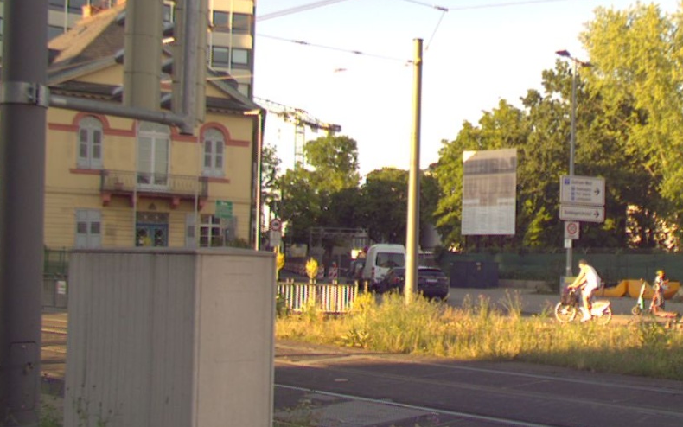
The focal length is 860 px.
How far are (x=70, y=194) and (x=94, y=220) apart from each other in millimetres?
1535

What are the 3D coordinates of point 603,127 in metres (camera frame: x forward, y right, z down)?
(67.43, 21.15, -6.74)

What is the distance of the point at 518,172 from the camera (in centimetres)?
6742

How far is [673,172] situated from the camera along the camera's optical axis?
58.4 metres

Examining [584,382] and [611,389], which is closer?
[611,389]

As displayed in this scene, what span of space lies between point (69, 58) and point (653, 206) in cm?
4255

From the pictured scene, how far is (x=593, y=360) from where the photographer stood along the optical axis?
12.0 m

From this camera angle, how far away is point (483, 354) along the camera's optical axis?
1341 centimetres

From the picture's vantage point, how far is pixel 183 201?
43.1 m

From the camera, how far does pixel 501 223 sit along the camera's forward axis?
6092cm

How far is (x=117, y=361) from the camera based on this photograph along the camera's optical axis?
12757 millimetres

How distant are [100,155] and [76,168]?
3.99 ft

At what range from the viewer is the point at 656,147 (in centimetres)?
5745

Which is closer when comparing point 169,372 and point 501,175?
point 169,372

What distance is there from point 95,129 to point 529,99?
36.5m

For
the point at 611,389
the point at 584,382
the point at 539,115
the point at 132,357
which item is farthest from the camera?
the point at 539,115

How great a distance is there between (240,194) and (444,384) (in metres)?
35.0

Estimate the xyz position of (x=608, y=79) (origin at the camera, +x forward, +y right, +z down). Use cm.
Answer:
(6355, 2027, -996)

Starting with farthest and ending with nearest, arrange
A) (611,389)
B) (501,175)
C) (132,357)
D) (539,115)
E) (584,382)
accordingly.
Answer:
(539,115)
(501,175)
(132,357)
(584,382)
(611,389)

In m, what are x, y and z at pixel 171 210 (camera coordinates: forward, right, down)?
(42.93, -7.91, -0.12)

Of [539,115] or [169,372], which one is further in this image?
[539,115]

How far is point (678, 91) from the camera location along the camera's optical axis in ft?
181

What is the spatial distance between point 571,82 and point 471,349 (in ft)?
189
